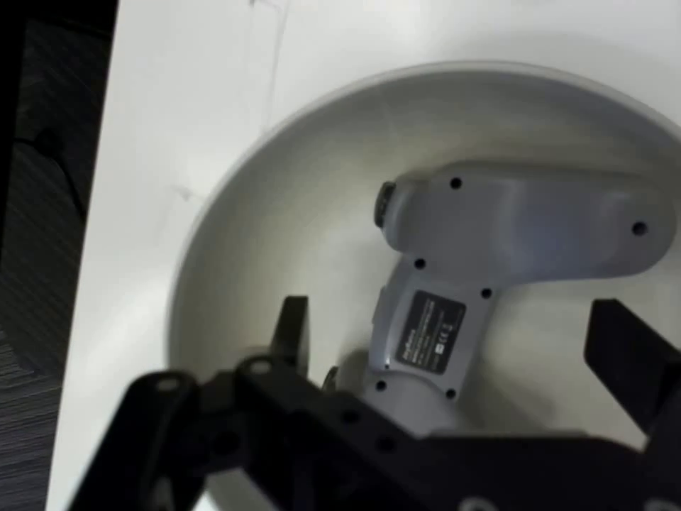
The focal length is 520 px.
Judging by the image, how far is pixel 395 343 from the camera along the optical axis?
0.202 m

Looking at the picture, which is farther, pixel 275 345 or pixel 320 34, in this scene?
pixel 320 34

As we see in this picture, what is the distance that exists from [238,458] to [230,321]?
0.112 metres

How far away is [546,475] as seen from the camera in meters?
0.085

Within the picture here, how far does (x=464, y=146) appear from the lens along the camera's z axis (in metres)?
0.205

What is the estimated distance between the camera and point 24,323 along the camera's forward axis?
118.3cm

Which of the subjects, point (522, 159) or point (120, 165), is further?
point (120, 165)

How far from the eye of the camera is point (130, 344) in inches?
10.42

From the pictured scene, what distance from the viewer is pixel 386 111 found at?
0.622ft

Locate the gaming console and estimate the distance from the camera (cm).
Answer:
(454, 272), 18.9 cm

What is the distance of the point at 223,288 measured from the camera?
21.6 cm

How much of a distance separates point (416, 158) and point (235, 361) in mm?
117

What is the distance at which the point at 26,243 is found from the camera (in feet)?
3.726

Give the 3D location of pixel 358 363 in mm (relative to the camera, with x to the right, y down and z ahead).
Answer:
(8, 47, 225)

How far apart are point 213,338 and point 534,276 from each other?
0.429 ft

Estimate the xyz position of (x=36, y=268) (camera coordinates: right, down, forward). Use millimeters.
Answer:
(-658, 28, 1147)

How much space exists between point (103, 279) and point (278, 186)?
0.374 ft

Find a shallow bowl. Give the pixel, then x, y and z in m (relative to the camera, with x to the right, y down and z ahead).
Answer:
[281,235], at (-0.025, -0.009, 0.223)

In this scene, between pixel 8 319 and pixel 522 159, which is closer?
pixel 522 159
